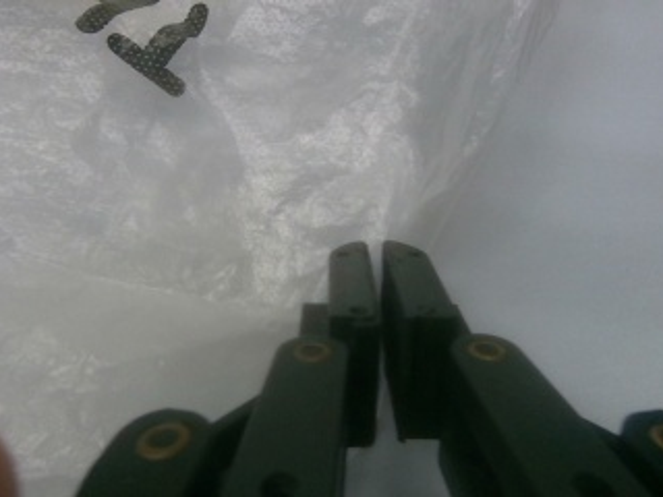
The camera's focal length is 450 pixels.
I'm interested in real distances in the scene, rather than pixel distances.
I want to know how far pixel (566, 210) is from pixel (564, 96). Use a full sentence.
As the crow flies, pixel (566, 210) to pixel (564, 96) is 0.032 m.
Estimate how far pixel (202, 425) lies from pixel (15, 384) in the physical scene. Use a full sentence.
A straight line from pixel (15, 384) to pixel (202, 425) would be 0.067 m long.
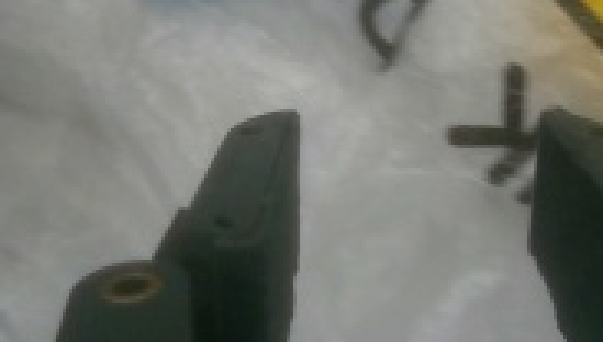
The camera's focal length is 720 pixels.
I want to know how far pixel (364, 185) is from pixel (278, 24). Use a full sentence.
As the crow flies, pixel (364, 185) to pixel (278, 24) is 0.068 m.
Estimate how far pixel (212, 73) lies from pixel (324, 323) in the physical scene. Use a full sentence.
A straight line from pixel (324, 323) to pixel (212, 73) would be 0.092 m long.
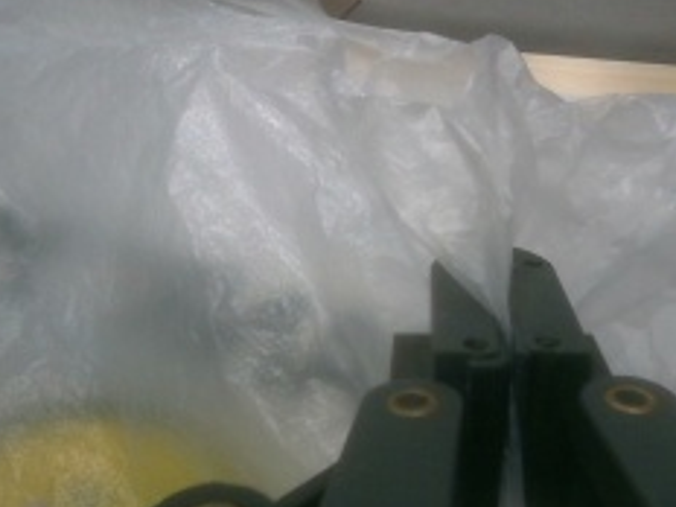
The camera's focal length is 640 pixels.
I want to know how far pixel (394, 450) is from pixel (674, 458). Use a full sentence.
As the crow flies, pixel (394, 450) to pixel (674, 458) is 0.028 m.
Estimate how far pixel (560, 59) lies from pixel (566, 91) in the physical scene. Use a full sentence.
A straight line from pixel (566, 91) to pixel (560, 59) would be 0.055 m long.
